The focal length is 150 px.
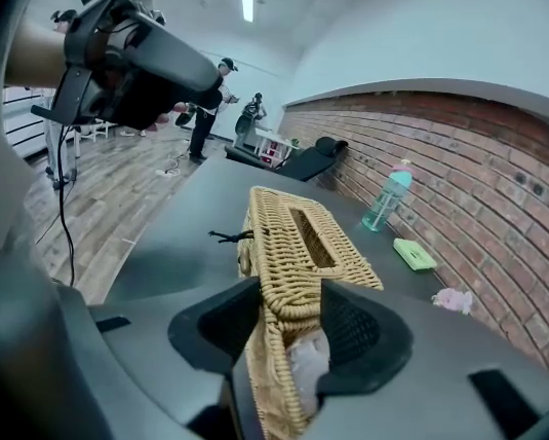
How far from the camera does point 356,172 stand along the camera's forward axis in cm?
89.3

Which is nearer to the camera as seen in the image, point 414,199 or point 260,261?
point 260,261

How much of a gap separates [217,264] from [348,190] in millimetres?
964

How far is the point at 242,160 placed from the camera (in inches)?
32.53

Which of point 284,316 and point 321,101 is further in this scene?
point 321,101

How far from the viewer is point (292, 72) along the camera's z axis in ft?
10.220

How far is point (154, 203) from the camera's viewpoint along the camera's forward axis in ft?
4.305

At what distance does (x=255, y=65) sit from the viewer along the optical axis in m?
2.936

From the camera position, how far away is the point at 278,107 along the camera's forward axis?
3.700 m

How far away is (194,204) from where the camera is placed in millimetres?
308

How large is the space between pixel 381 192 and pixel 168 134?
4.333 meters

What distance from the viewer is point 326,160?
956 mm

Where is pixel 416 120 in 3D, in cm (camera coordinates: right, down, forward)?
(69.3, -48.2, 49.1)

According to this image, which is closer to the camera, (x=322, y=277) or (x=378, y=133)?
(x=322, y=277)

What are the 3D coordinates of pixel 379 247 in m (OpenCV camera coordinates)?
(0.324, 0.092, 0.422)

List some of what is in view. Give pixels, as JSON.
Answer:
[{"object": "woven lid", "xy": [305, 244]}, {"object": "short black cord", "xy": [231, 237]}]

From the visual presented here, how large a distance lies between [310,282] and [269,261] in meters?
0.039

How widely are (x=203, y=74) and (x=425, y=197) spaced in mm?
775
